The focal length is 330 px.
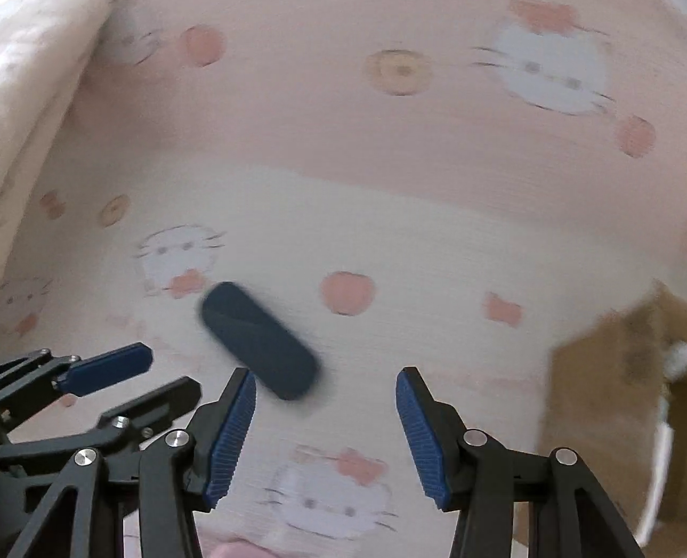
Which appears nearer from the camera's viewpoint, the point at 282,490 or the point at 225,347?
the point at 282,490

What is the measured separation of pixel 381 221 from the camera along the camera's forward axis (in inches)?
16.55

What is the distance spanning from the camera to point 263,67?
1.123 feet

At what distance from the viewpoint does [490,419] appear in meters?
0.327

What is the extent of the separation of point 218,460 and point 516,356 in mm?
383

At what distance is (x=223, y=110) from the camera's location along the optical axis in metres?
0.401

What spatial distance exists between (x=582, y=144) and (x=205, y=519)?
0.669 m

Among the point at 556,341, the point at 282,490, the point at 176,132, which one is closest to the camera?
the point at 282,490

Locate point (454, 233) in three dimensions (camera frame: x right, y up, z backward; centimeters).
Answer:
(14.9, 6.0, -41.4)

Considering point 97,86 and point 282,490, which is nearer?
point 282,490

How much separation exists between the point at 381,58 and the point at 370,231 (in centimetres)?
21.9

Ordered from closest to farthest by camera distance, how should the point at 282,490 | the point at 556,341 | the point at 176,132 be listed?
1. the point at 282,490
2. the point at 556,341
3. the point at 176,132

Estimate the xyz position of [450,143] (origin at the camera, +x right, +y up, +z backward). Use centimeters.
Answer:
(13.9, 17.5, -38.0)

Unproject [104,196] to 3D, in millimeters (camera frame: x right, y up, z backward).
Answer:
(-402, 143, -432)

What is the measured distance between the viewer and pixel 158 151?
18.41 inches

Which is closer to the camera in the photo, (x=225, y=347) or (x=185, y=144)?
(x=225, y=347)

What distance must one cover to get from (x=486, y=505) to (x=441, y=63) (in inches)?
15.80

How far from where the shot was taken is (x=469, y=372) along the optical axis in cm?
34.9

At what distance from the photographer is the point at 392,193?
0.436 m

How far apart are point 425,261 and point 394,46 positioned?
266 millimetres

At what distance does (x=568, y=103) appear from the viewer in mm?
301

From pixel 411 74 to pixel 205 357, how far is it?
1.340ft

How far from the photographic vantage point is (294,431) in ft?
1.037
